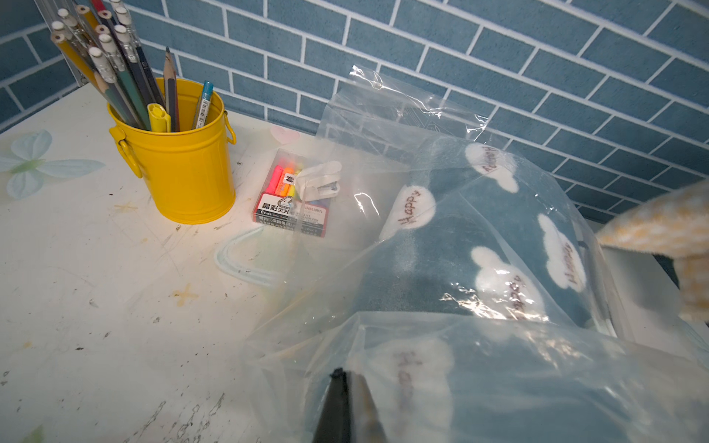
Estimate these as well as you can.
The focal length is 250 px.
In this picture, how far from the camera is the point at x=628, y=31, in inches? About 13.3 in
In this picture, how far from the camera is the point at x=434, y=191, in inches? About 8.6 in
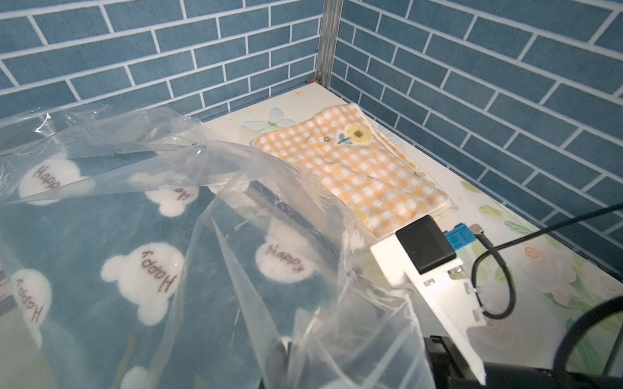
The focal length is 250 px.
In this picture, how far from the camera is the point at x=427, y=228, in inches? About 6.8 in
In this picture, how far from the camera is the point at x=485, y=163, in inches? About 21.2 in
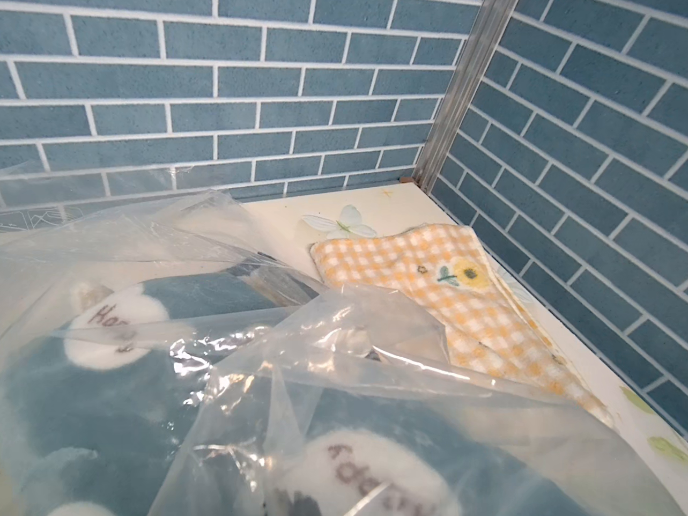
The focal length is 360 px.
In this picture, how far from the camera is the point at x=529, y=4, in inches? About 22.7 in
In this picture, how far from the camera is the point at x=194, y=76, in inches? About 17.2 in
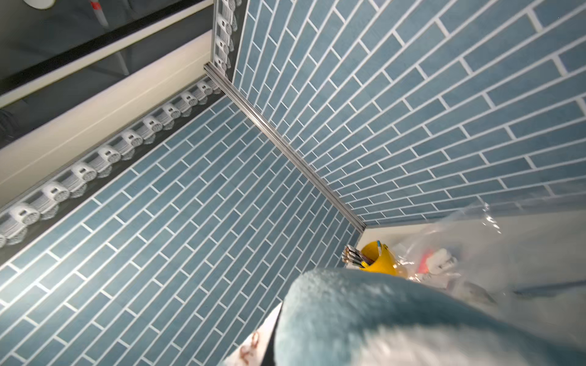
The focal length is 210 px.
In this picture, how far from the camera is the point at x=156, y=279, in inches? About 24.8 in
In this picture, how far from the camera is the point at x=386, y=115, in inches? About 21.3 in
